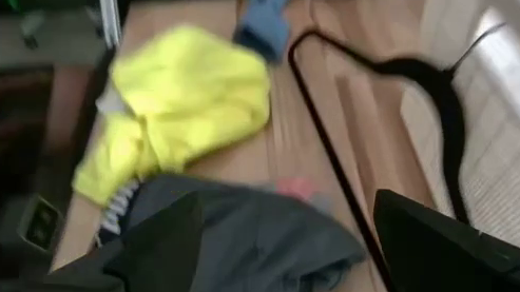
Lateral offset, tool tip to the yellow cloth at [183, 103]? 9.9 cm to the left
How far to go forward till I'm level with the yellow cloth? 27.4 cm
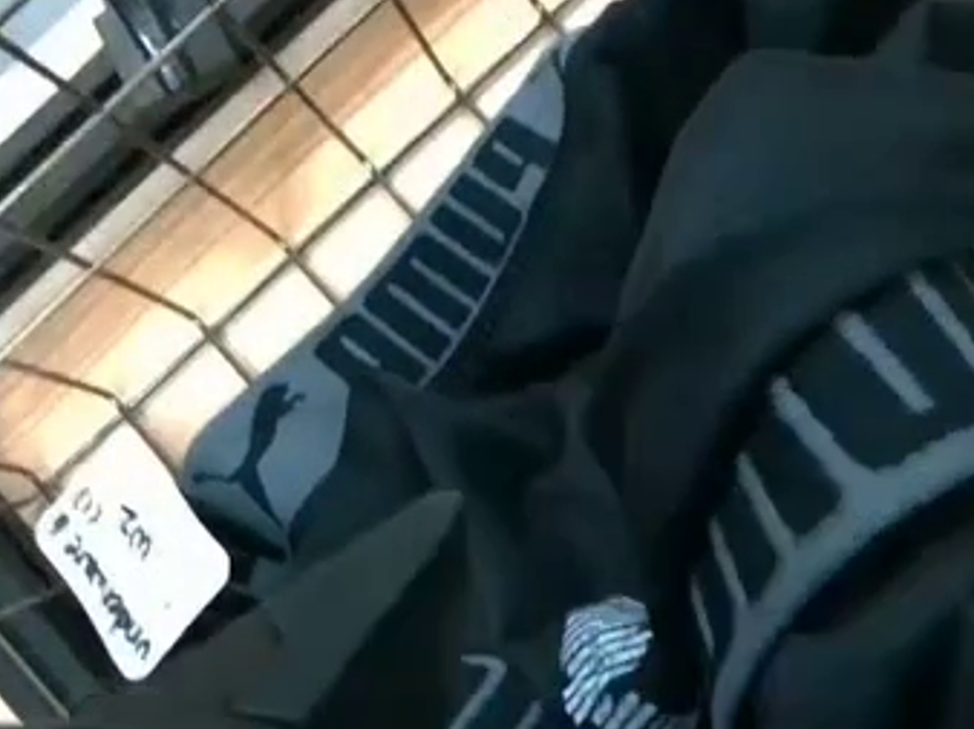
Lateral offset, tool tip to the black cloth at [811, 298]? 1.2 cm to the right
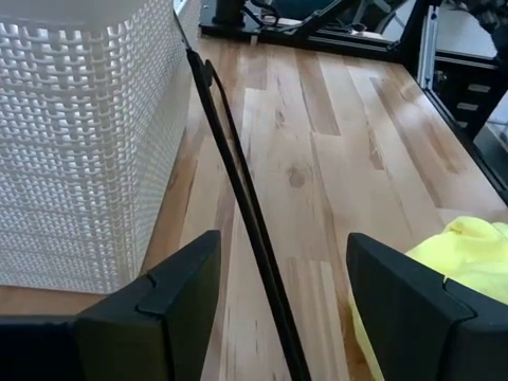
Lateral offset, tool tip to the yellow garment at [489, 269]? 15.1 cm to the right
